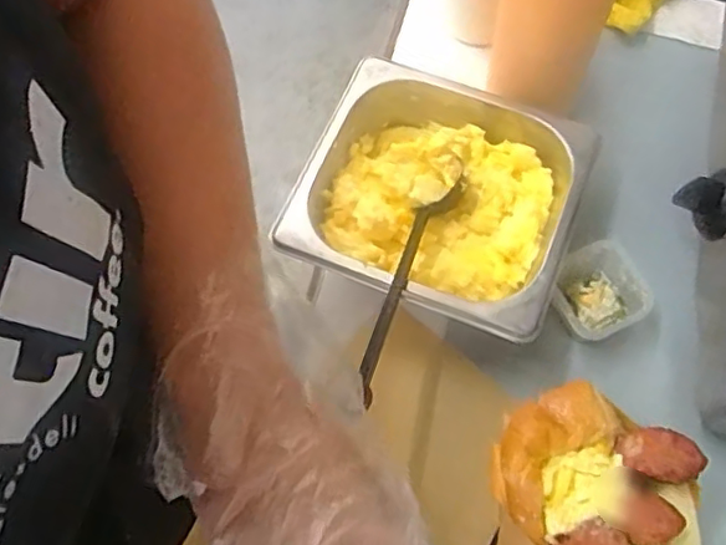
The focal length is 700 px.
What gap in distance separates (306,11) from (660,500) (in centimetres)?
147.9

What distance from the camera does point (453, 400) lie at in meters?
0.458

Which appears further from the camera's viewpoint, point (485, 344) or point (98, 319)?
point (485, 344)

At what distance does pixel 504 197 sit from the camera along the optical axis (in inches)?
18.05

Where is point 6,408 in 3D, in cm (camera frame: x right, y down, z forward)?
(-8.3, 3.2, 16.7)

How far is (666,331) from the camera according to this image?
18.18 inches

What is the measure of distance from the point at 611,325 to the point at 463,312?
105 millimetres

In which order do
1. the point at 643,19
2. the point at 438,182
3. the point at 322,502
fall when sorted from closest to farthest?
the point at 322,502 < the point at 438,182 < the point at 643,19

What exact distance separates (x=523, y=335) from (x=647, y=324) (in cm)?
12.3

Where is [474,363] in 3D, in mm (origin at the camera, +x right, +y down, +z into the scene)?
(75, 61, 464)

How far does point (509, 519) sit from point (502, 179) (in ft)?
0.732

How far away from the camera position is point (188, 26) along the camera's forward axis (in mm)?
279

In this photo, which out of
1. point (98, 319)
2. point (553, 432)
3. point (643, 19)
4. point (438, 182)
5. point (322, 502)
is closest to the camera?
point (98, 319)

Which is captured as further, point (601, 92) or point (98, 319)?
point (601, 92)

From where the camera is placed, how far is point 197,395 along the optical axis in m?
0.292

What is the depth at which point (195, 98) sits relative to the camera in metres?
0.286

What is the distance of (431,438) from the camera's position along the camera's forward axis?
45.1cm

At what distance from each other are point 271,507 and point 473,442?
194mm

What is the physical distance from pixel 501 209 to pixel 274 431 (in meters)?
0.235

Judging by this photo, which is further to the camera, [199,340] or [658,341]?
[658,341]

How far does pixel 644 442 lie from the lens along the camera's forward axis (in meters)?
0.335

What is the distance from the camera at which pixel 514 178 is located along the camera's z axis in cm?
46.5

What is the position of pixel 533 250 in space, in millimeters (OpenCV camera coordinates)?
(111, -14, 448)
